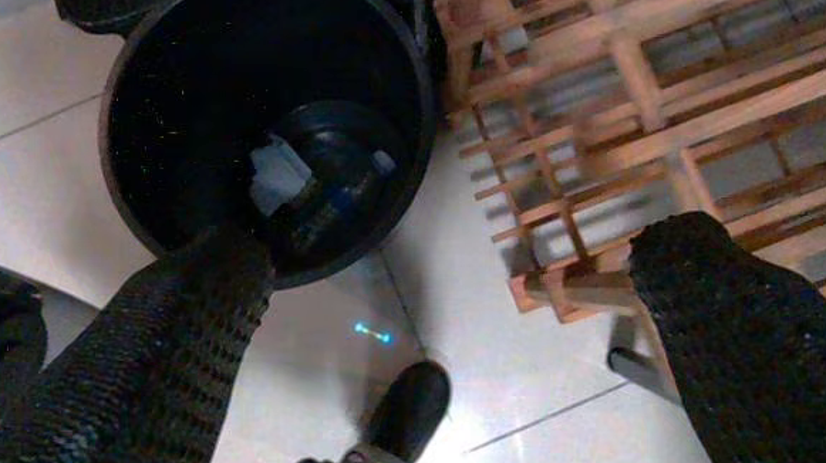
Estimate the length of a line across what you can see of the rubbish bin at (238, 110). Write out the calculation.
Real size ≈ 24.8 cm
Edges: (111, 74), (426, 164)
Apparent size = √((426 − 111)² + (164 − 74)²) = 328 px
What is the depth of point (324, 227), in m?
0.619
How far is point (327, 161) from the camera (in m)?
0.653
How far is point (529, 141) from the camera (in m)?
0.381
